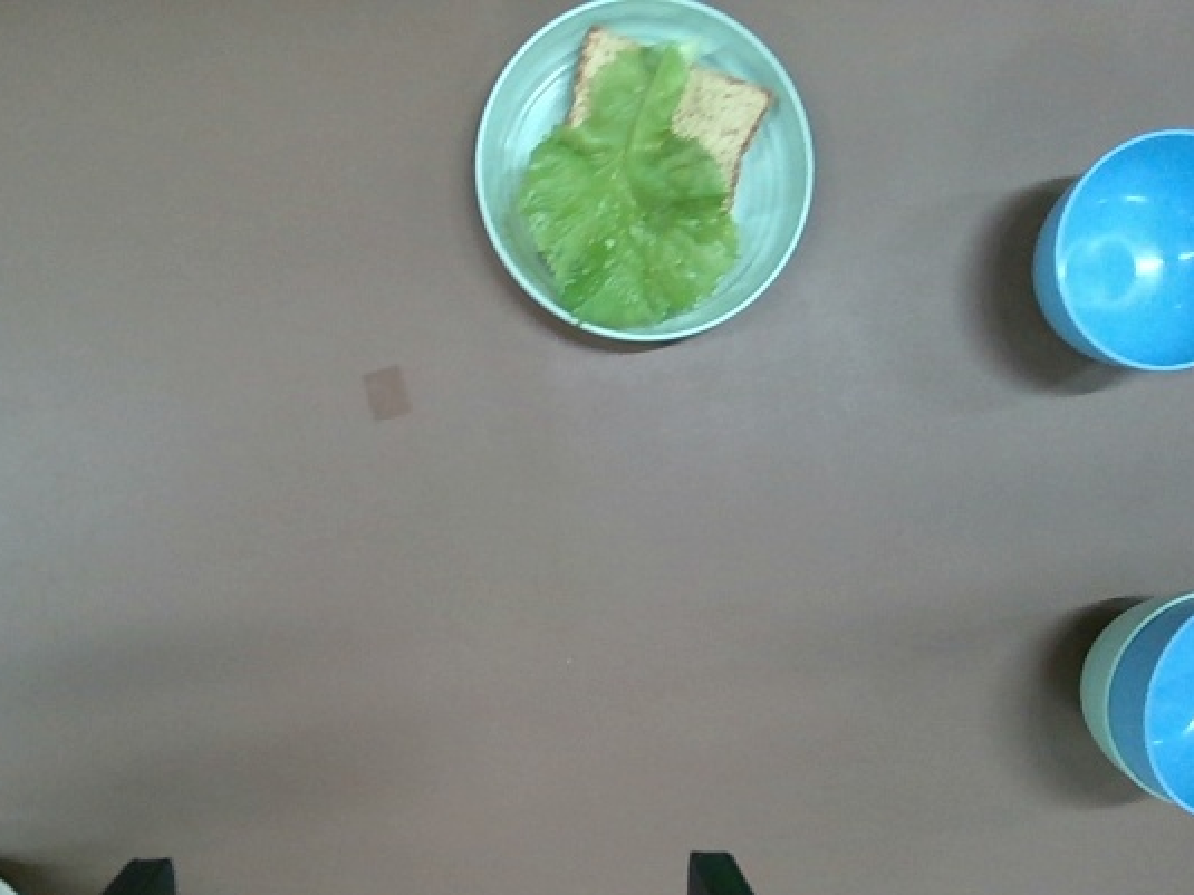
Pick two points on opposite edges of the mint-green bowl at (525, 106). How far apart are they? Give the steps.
True size ≈ 19.9 cm
Opposite edges: (476, 171), (813, 171)
Size in the image = 813 - 476 = 337 px
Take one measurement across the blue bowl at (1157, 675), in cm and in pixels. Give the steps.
True size ≈ 10.0 cm
Opposite edges: (1152, 619), (1152, 791)
Size in the image = 791 - 619 = 172 px
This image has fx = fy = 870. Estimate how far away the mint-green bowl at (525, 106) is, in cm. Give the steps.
Distance = focal length · true size / size in the image = 870 · 19.9 / 337 = 51.4 cm
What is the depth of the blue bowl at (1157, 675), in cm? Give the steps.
Distance = focal length · true size / size in the image = 870 · 10.0 / 172 = 50.6 cm
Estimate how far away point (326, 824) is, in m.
0.543
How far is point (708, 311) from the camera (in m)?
0.514
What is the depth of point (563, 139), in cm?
48.9
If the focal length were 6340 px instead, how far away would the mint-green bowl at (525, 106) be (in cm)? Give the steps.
Distance = focal length · true size / size in the image = 6340 · 19.9 / 337 = 374.4 cm
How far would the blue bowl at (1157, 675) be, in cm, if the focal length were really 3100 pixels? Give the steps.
Distance = focal length · true size / size in the image = 3100 · 10.0 / 172 = 180.2 cm
